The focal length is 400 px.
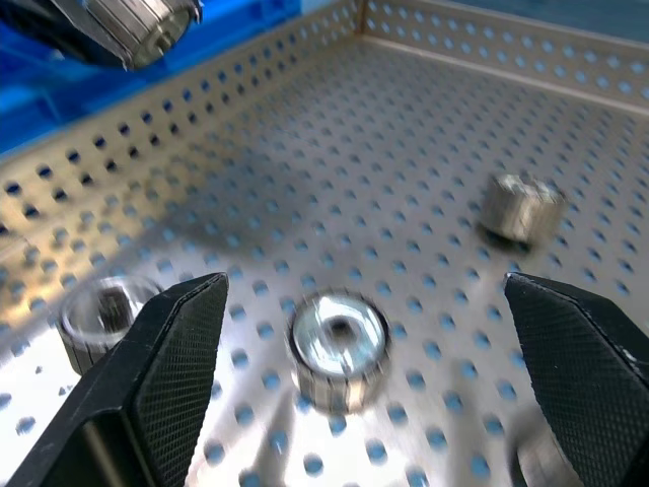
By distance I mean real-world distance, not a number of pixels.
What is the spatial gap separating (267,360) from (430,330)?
2.77 inches

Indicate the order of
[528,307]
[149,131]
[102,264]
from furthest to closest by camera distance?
[149,131], [102,264], [528,307]

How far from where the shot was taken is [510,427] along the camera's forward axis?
14.3 cm

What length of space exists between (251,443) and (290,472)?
16 millimetres

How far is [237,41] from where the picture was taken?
0.930ft

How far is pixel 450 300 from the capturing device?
18.1 centimetres

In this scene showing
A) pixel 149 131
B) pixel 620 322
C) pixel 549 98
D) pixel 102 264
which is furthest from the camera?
pixel 549 98

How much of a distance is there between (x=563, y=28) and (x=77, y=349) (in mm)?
379

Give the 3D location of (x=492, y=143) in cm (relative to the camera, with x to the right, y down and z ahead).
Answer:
(11.7, -6.7, 26.4)

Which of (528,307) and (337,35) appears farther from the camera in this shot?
(337,35)

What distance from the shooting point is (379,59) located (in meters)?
0.35

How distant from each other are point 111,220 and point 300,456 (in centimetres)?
15.6

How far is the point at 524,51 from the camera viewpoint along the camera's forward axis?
322mm

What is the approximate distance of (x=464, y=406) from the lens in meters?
0.15

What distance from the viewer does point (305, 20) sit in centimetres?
31.7

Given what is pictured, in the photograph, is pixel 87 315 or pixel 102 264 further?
pixel 102 264

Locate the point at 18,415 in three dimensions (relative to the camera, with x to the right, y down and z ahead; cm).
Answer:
(-10.8, 6.2, 14.1)

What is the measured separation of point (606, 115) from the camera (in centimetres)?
29.0

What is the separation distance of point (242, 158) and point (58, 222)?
0.355 ft

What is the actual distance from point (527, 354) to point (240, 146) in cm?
21.4

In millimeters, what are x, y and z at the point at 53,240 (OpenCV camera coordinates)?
(-136, -1, 201)

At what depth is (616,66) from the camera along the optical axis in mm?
296

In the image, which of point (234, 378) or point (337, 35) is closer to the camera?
point (234, 378)
